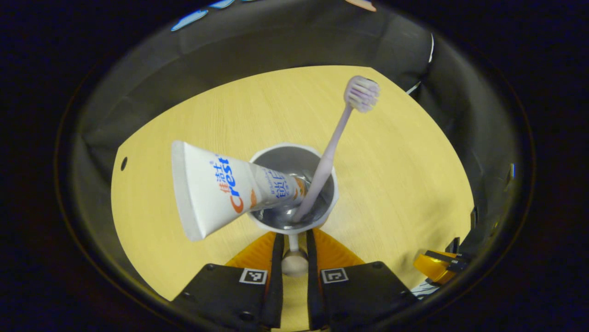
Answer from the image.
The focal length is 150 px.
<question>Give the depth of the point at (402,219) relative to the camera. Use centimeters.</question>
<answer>In camera coordinates, the point at (402,219) has a depth of 20.5cm.</answer>
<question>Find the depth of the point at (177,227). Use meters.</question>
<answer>The point at (177,227) appears at a camera distance of 0.202m.</answer>
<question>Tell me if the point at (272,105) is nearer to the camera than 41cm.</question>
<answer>Yes.</answer>
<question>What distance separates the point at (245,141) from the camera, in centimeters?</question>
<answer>Seen from the camera, the point at (245,141) lies at a depth of 28.0cm.</answer>
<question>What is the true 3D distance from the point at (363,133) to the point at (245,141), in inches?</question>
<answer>The point at (363,133) and the point at (245,141) sit about 9.8in from each other.</answer>
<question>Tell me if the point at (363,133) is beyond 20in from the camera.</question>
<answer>No.</answer>
